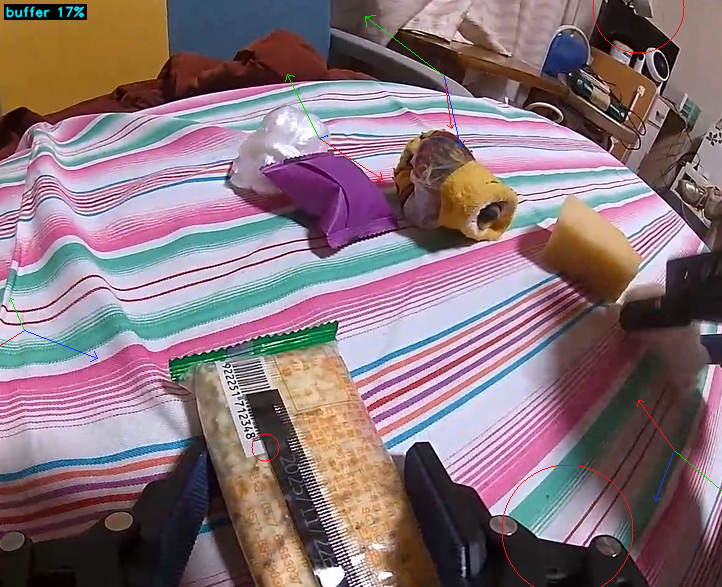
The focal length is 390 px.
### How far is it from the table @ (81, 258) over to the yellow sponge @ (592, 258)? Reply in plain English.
I get 27.7 cm.

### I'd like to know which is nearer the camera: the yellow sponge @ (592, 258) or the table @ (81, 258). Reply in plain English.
The table is in front.

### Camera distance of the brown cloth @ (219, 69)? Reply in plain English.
Maybe 38.9 cm.

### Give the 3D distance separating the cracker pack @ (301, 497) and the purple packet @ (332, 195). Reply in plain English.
Roughly 14.2 cm in a straight line.

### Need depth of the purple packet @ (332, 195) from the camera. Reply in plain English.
About 18.7 cm from the camera.

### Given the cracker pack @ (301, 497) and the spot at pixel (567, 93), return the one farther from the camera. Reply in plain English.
The spot at pixel (567, 93) is the more distant one.

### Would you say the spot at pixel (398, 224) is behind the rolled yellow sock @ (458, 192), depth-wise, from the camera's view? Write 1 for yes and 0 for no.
1

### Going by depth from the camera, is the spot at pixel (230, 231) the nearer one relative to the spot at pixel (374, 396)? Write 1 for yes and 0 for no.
0

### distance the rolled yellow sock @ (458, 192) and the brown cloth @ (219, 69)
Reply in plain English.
~36.4 cm

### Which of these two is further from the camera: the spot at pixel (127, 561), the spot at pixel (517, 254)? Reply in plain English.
The spot at pixel (517, 254) is deeper.

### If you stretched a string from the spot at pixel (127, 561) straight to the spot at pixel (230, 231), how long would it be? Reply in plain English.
~16.3 cm

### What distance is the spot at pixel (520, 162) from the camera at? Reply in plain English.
I'd estimate 35.3 cm.

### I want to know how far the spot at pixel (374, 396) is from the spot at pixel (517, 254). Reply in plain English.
14.9 cm or so.

